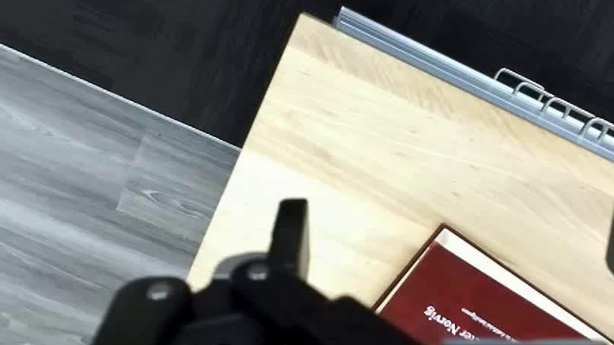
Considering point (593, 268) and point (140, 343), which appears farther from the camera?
point (593, 268)

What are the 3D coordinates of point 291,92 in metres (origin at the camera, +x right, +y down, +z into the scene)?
(-0.011, -0.060, 0.419)

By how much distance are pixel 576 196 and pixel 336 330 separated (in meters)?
0.40

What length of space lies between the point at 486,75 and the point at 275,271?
1249mm

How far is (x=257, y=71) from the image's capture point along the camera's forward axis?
1315mm

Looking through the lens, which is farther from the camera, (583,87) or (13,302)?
(13,302)

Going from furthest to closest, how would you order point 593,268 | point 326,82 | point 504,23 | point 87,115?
point 87,115
point 504,23
point 593,268
point 326,82

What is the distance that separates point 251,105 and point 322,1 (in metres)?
0.29

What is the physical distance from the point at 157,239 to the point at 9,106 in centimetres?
47.2

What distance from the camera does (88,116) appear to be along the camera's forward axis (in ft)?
4.57

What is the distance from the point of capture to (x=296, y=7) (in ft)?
4.13

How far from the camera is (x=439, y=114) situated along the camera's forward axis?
41.7 centimetres

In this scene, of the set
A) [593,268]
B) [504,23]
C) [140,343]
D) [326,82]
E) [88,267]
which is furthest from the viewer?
[88,267]

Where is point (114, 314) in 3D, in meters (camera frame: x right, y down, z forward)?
(-0.034, 0.025, 0.104)

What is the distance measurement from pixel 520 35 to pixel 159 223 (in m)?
1.00

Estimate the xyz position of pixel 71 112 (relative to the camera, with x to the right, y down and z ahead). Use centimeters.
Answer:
(-56.0, -14.6, 139.2)

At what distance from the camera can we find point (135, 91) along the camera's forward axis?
1.35 metres

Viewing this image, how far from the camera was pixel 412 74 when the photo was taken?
0.41m

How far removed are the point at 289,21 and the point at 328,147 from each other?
2.961ft

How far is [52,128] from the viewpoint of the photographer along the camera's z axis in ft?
4.62

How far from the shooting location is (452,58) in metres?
1.27

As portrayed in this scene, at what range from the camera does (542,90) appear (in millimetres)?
1209

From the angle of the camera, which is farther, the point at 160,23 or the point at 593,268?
the point at 160,23
